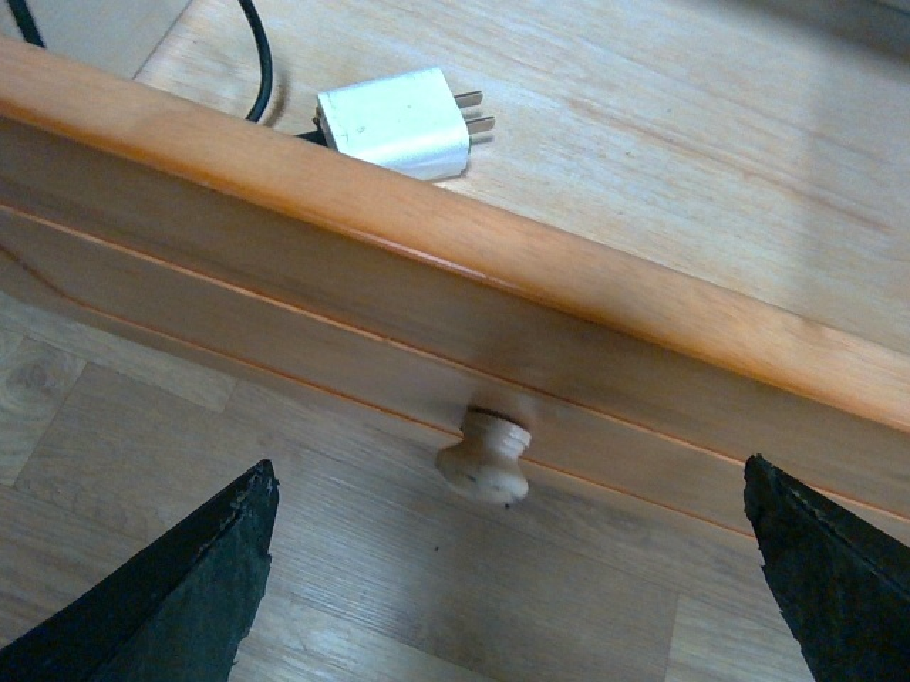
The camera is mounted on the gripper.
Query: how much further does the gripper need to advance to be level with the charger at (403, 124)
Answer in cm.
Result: about 12.6 cm
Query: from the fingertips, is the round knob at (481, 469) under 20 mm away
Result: no
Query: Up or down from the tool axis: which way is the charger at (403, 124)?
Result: up
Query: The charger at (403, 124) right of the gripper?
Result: no
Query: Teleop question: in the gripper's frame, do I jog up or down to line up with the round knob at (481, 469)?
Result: down
